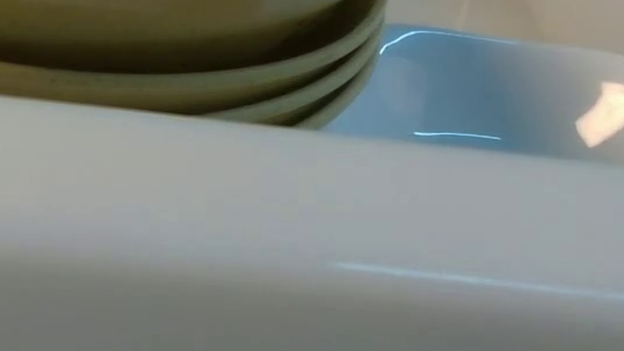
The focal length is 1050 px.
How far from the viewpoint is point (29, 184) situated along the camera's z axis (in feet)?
0.381

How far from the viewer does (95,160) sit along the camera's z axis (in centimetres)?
12.1

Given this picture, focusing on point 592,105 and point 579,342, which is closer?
point 579,342

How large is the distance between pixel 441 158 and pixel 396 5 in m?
0.413

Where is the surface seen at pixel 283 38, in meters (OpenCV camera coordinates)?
(-0.006, -0.030, 0.235)

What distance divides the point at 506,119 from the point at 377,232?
10.03 inches

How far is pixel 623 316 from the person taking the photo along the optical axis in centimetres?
12.1

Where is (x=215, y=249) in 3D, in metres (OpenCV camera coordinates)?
(-0.011, 0.008, 0.115)

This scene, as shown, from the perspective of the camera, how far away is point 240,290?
115mm

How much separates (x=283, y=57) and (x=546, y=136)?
15.6cm

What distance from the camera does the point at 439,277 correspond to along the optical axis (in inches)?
4.65

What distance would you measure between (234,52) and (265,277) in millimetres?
118

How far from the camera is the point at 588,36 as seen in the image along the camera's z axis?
497mm

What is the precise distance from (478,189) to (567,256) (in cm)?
1.3

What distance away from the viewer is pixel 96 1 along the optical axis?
0.638 feet

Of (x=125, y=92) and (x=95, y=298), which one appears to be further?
(x=125, y=92)

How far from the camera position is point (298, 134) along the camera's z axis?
0.434ft

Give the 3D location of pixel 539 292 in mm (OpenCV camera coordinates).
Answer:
(25, 13, 120)

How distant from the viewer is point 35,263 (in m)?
0.112

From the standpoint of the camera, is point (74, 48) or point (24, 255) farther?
point (74, 48)

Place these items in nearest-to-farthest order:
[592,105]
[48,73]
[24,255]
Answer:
1. [24,255]
2. [48,73]
3. [592,105]

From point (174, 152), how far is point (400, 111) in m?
0.236

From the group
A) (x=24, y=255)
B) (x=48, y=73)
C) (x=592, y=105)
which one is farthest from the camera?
(x=592, y=105)
